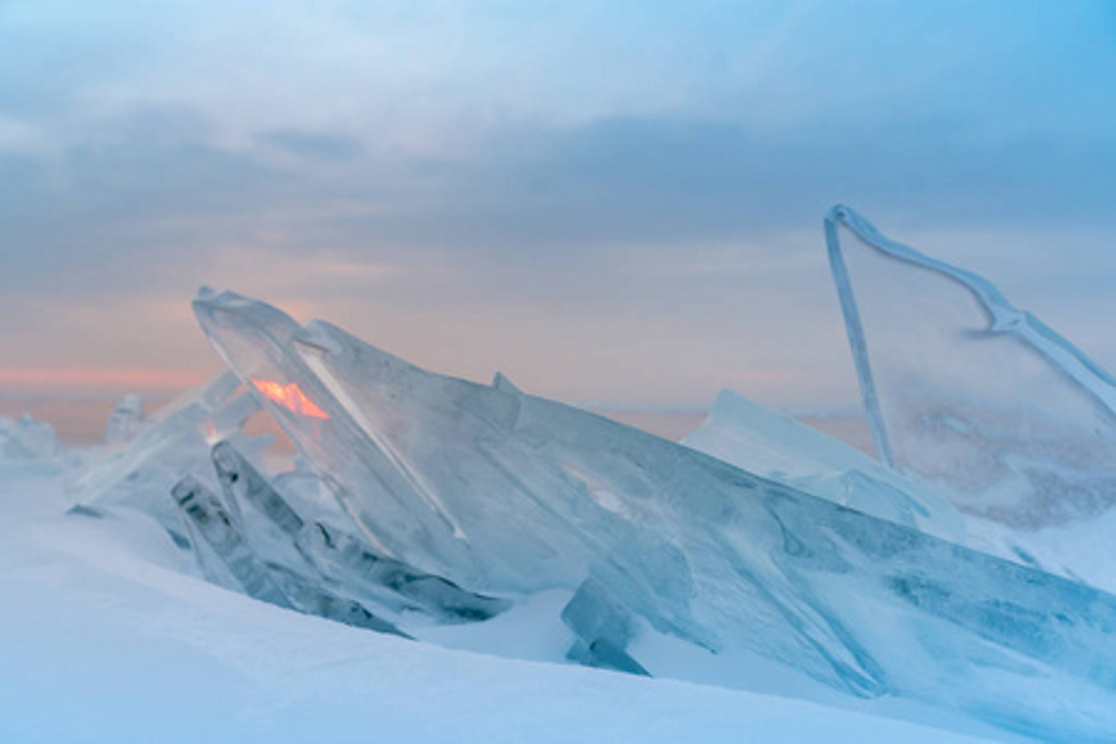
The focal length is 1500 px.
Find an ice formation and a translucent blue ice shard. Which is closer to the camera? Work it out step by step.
Ice formation: pixel (819, 467), depth ≈ 313.7 cm
Translucent blue ice shard: pixel (336, 551), depth ≈ 269.3 cm
Compare the depths: 269.3 < 313.7
Closer to the camera: translucent blue ice shard
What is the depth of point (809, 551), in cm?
250.1
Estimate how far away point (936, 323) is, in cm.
330.2
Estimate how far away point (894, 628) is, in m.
2.48
